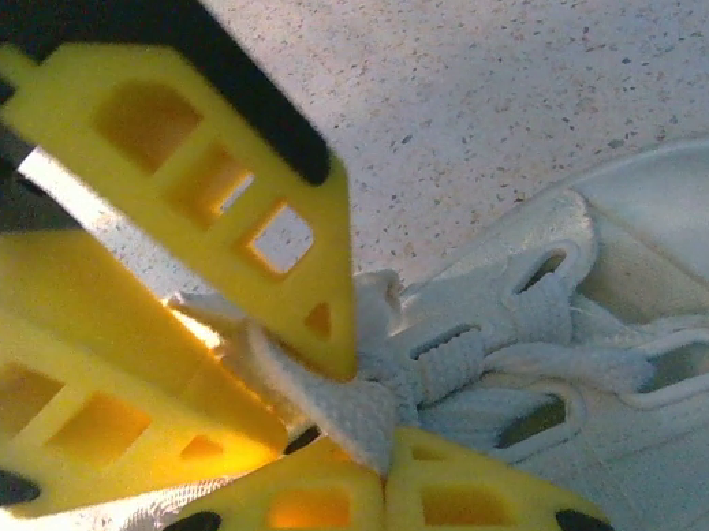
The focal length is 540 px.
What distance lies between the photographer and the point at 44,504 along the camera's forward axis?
7.9 cm

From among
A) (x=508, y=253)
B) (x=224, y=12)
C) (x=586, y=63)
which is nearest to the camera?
(x=508, y=253)

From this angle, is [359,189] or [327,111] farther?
[327,111]

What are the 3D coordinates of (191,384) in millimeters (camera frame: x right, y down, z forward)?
(-26, 19, 87)

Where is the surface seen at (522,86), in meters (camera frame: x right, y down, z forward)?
(0.070, -0.075, 0.218)

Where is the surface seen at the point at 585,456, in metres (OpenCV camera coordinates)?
(0.045, 0.037, 0.102)

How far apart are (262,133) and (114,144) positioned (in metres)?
0.018

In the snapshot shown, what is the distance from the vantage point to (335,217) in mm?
79

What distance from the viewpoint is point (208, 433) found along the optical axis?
0.083m

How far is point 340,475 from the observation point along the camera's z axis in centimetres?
7.4

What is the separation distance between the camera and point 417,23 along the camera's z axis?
26.4cm

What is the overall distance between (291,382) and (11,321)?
0.037m

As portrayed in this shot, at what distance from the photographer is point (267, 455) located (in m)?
0.088

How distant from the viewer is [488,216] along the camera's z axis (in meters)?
0.199

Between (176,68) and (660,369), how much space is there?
0.103 metres

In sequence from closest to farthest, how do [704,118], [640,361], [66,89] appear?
[66,89]
[640,361]
[704,118]

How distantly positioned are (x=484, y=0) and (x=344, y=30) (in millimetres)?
77

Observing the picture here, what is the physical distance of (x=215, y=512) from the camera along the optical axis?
6.6cm

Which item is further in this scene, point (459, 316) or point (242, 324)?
point (459, 316)

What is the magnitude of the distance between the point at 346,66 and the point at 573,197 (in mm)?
174

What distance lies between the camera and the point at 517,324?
114 mm

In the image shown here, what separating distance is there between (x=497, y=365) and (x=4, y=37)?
3.71 inches

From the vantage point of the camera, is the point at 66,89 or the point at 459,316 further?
the point at 459,316
